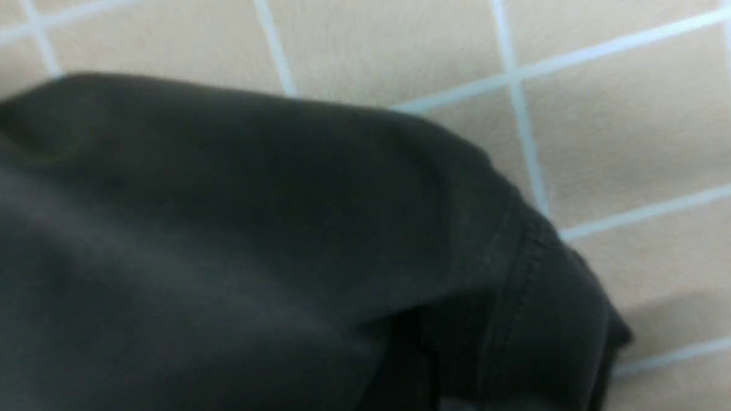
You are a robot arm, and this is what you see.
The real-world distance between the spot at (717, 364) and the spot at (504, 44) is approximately 0.091 m.
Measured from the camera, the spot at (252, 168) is 0.116 m away.
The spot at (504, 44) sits 0.114 m from the camera.
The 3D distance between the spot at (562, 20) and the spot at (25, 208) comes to 0.116 m.
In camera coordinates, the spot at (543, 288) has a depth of 0.122 m.
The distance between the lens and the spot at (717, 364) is 0.131 m.
